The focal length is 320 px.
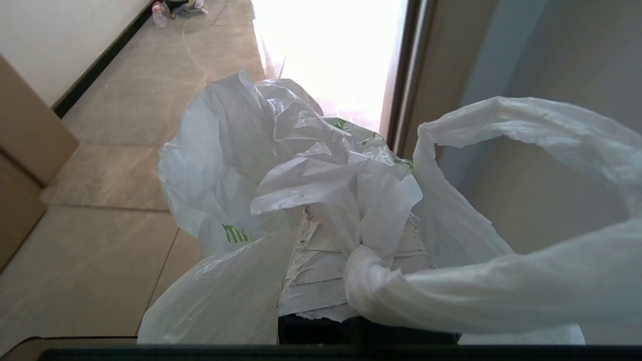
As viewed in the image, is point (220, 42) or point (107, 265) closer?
point (107, 265)

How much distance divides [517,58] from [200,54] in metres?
1.30

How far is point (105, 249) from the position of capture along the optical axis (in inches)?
32.84

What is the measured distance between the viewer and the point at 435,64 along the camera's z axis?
1.562 ft

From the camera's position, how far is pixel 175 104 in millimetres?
1199

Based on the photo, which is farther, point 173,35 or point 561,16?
point 173,35

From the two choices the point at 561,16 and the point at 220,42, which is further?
the point at 220,42

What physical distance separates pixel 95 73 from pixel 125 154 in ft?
1.76

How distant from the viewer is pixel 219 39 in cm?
148.1

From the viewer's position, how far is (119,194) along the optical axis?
942 mm

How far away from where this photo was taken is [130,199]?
0.93 metres

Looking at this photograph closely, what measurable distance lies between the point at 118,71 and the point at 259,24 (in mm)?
663

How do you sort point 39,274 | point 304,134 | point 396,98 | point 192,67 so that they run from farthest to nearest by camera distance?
point 192,67 → point 39,274 → point 396,98 → point 304,134

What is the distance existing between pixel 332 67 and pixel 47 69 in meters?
1.02

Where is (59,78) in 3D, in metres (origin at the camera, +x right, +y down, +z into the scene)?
(-0.957, -0.374, 1.172)

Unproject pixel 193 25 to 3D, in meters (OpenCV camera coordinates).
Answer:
(-0.628, -0.767, 1.581)

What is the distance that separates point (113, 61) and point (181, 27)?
362 millimetres

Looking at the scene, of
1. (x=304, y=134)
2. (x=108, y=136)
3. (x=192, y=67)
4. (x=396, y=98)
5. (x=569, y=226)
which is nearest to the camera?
(x=304, y=134)

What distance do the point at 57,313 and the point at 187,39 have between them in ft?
4.00

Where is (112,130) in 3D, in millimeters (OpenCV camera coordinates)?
(-729, -180, 1122)

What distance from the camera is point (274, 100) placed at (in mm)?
229

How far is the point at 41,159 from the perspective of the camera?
3.073ft

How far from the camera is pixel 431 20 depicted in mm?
432
